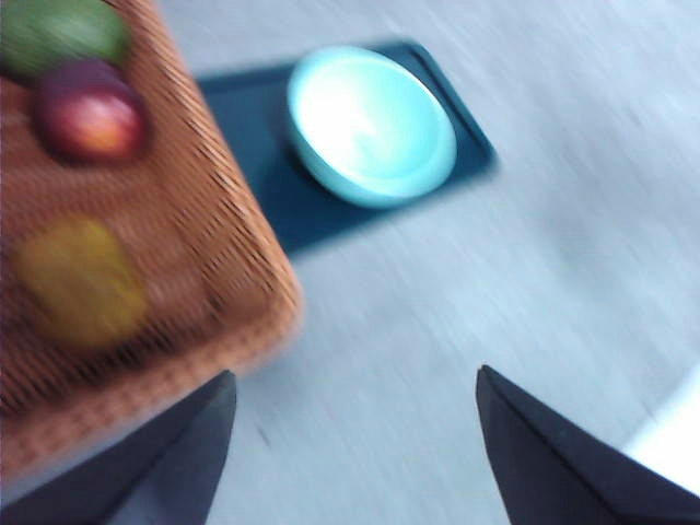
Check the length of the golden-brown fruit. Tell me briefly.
The maximum extent of the golden-brown fruit is roughly 6.6 cm.

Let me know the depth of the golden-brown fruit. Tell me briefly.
The distance from the camera to the golden-brown fruit is 24.4 cm.

